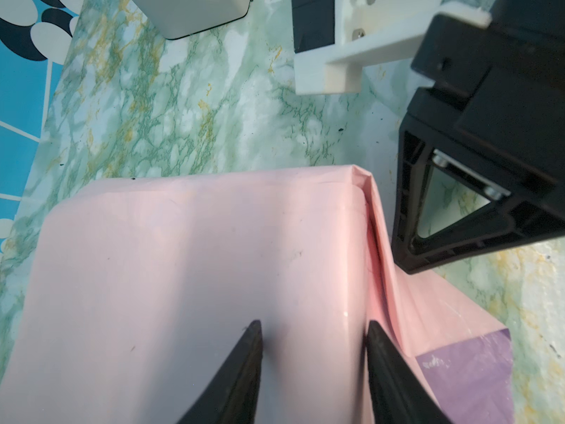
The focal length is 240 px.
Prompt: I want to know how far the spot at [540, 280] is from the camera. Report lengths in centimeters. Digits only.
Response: 11.7

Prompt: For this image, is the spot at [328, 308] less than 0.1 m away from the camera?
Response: Yep.

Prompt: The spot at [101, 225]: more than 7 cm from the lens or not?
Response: Yep.

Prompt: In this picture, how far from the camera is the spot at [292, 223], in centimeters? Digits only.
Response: 9.9

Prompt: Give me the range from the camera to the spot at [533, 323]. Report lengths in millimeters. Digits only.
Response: 116

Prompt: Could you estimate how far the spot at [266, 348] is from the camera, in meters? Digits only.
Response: 0.096

